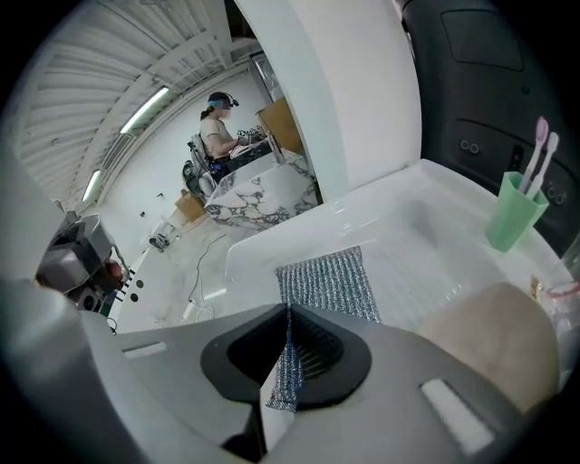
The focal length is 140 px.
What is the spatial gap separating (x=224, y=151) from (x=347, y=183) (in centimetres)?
139.2

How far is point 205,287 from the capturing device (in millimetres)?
1420

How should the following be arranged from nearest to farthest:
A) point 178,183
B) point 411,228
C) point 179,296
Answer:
point 411,228 < point 179,296 < point 178,183

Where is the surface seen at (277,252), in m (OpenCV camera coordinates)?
(-0.019, 0.028, 0.229)

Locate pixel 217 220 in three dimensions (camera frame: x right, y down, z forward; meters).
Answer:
(-0.323, -0.069, 0.581)

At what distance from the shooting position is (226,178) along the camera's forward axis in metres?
0.85

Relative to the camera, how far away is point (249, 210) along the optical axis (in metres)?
0.59

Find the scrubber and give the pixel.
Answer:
[326,281]

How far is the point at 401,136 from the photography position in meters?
0.21

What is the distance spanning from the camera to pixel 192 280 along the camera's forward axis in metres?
1.60

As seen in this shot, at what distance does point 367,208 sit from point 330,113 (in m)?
0.18

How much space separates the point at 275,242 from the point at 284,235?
0.02 metres

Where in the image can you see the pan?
(493, 335)

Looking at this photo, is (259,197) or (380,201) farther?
(259,197)

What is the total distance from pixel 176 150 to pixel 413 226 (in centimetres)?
437.6

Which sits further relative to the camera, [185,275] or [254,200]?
[185,275]

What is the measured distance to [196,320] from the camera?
1.15m

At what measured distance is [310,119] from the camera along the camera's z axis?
0.874ft

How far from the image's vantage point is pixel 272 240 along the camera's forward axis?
24.0cm
